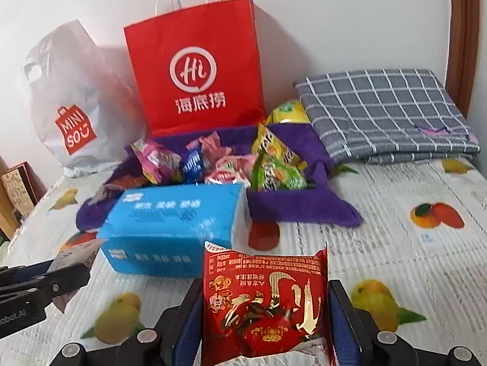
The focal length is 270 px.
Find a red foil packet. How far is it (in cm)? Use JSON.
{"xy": [266, 308], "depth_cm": 9.3}
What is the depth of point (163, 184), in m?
0.383
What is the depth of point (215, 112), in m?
0.453
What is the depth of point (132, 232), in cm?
23.8
